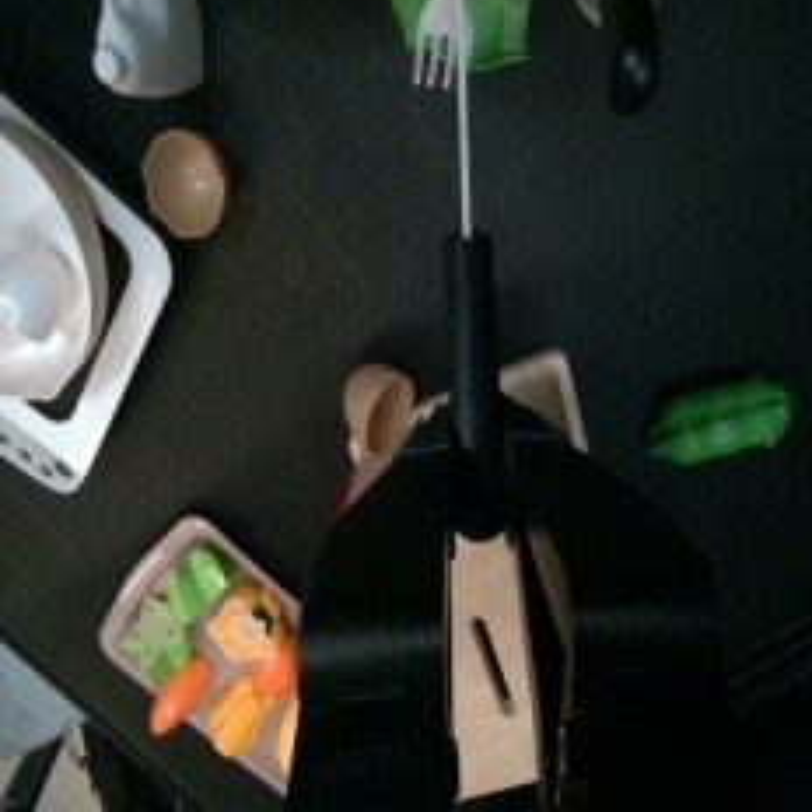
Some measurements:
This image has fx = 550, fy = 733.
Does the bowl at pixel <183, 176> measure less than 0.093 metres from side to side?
Yes
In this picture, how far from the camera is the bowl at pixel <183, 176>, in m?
Approx. 0.291 metres
